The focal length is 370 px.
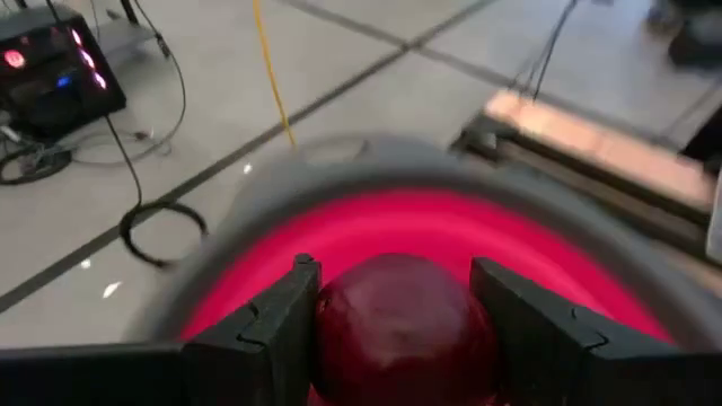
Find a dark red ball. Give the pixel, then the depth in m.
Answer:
(394, 337), 0.072 m

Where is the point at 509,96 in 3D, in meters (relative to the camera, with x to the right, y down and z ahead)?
(0.242, -0.184, 0.605)

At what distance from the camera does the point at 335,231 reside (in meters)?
0.163

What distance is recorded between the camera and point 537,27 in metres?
2.867

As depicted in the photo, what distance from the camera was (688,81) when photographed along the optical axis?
2323mm

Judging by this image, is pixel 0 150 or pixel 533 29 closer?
pixel 0 150

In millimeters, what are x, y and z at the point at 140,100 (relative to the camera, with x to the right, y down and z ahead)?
(-1299, -615, 2102)

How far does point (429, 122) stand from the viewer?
2.046 m

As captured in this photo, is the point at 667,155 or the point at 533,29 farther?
the point at 533,29

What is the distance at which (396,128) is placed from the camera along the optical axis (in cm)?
201.2

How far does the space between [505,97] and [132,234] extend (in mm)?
1472

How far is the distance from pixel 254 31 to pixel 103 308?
228.2cm

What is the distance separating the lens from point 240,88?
222.5cm

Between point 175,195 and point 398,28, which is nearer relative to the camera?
point 175,195

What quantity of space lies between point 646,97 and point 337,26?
2.176 m

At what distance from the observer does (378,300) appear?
3.04 inches

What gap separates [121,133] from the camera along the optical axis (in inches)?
74.94

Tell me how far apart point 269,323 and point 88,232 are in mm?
1790
